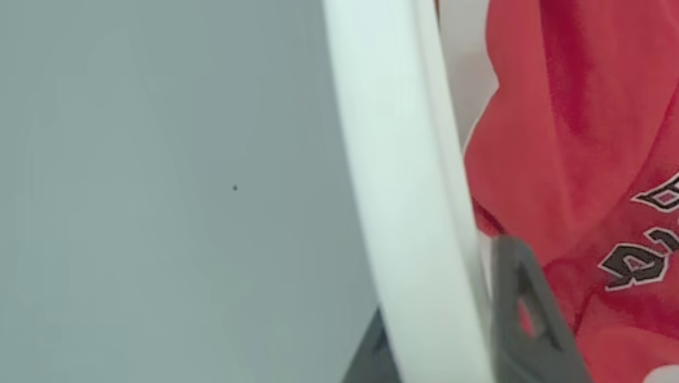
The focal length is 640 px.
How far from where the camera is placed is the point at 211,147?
235 mm

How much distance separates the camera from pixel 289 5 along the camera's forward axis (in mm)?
242

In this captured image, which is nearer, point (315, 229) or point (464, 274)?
point (464, 274)

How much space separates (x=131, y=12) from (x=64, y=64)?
29 millimetres

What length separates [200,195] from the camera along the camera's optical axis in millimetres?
233

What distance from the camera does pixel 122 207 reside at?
23.3 cm

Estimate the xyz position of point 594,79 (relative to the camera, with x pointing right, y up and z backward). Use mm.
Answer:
(65, 29, -155)

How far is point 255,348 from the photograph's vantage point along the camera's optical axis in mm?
225

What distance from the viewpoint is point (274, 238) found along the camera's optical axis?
0.231 m

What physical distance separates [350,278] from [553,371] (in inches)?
6.25

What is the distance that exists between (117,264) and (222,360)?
4.9 centimetres

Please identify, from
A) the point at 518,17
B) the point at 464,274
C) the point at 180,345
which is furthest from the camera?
the point at 180,345

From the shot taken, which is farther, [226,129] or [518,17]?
[226,129]

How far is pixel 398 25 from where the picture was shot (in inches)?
3.10

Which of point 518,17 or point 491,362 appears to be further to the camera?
point 518,17

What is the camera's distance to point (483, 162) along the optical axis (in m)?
0.151

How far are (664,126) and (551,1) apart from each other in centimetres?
4.4

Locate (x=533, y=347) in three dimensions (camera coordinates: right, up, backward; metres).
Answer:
(0.024, -0.020, -0.076)

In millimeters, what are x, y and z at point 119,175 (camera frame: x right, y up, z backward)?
(-75, 5, -235)

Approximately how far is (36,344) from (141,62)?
10.3cm

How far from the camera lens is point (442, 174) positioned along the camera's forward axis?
78mm

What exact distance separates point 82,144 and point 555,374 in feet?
0.670

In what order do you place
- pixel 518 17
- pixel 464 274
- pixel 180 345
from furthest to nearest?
1. pixel 180 345
2. pixel 518 17
3. pixel 464 274
